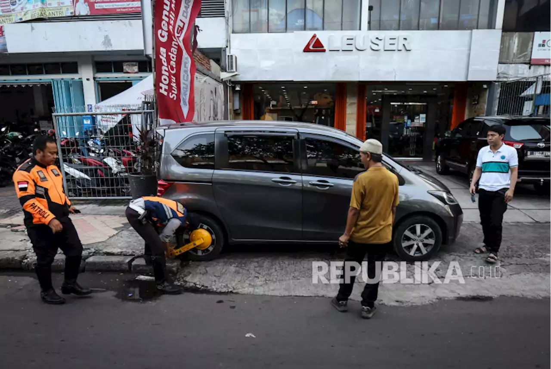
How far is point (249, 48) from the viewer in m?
12.5

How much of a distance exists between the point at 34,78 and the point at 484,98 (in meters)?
17.1

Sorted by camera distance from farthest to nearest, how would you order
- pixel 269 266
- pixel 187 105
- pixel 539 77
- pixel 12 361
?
pixel 539 77, pixel 187 105, pixel 269 266, pixel 12 361

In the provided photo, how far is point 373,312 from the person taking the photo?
343cm

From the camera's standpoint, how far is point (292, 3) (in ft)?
41.4

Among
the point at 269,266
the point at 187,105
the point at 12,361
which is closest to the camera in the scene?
the point at 12,361

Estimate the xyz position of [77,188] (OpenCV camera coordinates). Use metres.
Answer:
(-4.29, 0.08, 7.55)

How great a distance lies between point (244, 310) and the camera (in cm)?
358

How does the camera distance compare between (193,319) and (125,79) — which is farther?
(125,79)

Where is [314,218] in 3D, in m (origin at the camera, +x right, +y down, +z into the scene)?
(0.50, 0.45, 4.56)

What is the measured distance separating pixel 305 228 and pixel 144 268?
7.06 ft

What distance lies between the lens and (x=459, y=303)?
12.1 ft

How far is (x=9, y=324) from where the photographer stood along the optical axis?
3.33m

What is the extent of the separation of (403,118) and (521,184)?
17.9 ft

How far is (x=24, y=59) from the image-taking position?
13289 mm

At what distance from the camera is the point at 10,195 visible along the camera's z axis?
8320 mm

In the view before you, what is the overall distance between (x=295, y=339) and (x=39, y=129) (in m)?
15.2

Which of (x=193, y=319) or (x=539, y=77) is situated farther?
(x=539, y=77)

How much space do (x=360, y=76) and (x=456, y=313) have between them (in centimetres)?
1041

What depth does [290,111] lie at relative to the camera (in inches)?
558

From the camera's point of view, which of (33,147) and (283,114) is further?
(283,114)

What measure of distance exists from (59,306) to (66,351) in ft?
2.97

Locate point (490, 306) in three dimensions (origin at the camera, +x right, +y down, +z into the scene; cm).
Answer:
(224, 127, 362)
